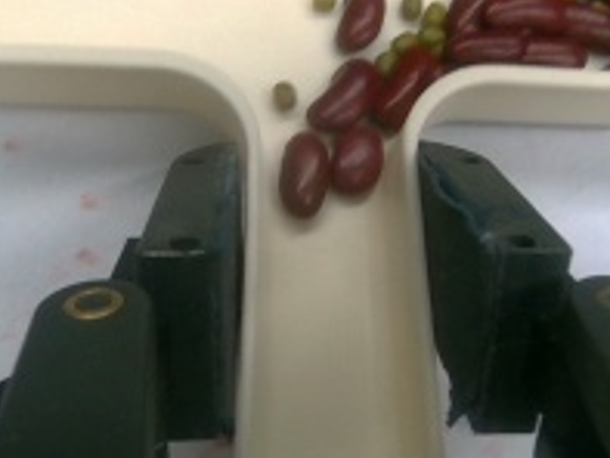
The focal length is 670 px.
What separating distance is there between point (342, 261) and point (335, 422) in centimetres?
2.4

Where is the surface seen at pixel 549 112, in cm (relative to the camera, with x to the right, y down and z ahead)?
(4.1, -1.9, 11.3)

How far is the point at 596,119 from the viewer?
12.4 centimetres

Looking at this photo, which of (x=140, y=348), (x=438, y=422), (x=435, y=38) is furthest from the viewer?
(x=435, y=38)

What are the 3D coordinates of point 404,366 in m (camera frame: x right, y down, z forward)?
(0.014, 0.020, 0.097)

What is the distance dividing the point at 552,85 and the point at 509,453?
0.187 ft

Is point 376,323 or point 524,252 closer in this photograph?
point 524,252

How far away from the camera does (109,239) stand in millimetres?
113

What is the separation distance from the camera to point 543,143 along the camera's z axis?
12.6 centimetres

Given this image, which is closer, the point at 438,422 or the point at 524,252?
the point at 524,252

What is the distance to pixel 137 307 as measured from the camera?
0.063m

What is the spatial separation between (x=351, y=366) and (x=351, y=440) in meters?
0.011

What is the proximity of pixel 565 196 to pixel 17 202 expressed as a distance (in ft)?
0.320

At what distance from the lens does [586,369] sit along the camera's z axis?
2.45 inches

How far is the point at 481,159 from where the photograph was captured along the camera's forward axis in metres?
0.093

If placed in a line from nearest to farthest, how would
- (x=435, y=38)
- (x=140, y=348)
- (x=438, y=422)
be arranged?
1. (x=140, y=348)
2. (x=438, y=422)
3. (x=435, y=38)

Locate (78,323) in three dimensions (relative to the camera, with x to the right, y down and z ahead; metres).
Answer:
(-0.021, 0.009, 0.061)

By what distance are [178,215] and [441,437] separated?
0.048 meters

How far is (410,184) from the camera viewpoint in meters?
0.097

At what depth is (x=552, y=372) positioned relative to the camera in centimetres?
7.0

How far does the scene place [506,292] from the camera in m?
0.070

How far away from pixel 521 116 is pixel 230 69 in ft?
0.164

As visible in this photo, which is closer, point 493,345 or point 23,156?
point 493,345
